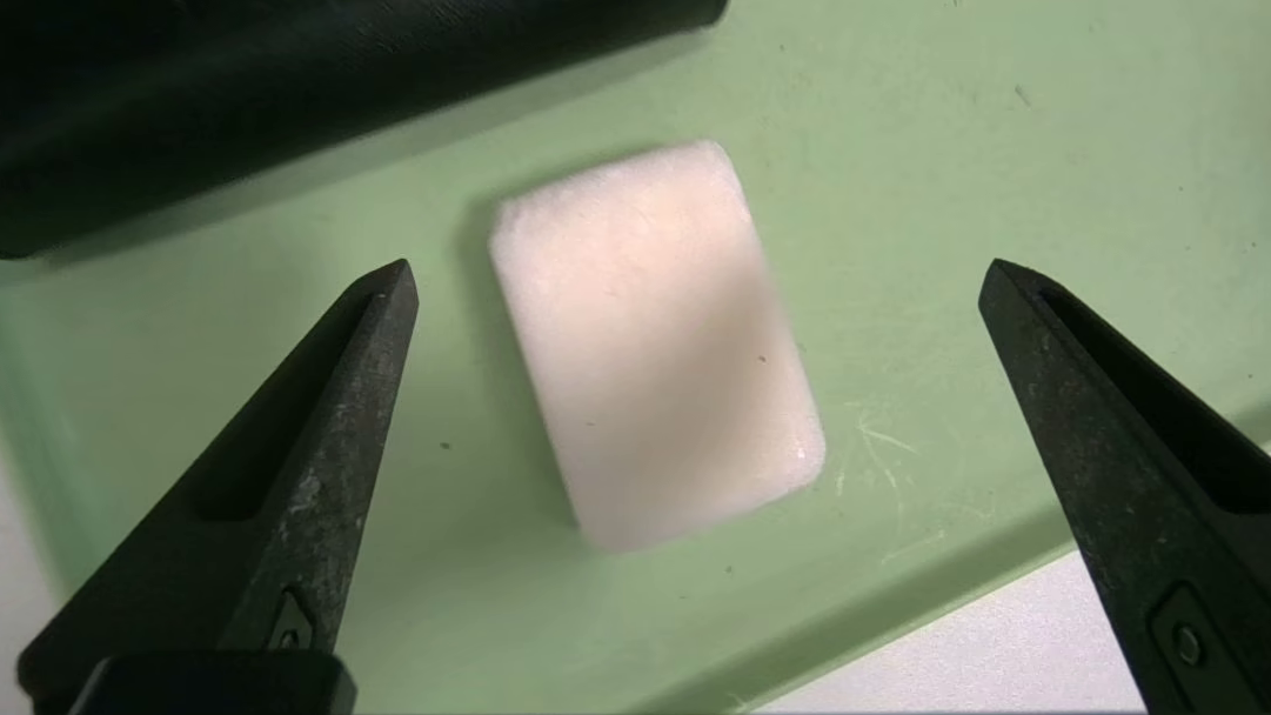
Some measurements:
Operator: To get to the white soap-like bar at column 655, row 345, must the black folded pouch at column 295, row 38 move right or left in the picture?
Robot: right
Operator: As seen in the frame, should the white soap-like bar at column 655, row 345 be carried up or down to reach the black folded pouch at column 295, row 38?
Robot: up
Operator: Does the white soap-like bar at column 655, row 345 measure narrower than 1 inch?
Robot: no
